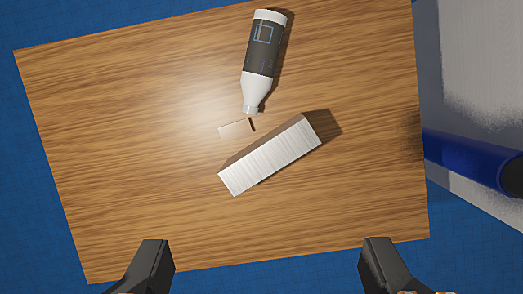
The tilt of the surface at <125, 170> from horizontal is 0 deg.
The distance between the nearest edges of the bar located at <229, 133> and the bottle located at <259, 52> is 1 cm.
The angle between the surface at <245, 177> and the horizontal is 0 deg.
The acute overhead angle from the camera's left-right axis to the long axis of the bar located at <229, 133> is 19 deg.
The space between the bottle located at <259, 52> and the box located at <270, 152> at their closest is 4 cm.
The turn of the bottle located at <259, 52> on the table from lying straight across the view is 77 deg.
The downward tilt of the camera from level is 79 deg.
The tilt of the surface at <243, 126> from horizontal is 0 deg.
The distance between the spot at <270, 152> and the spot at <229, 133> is 12 cm.
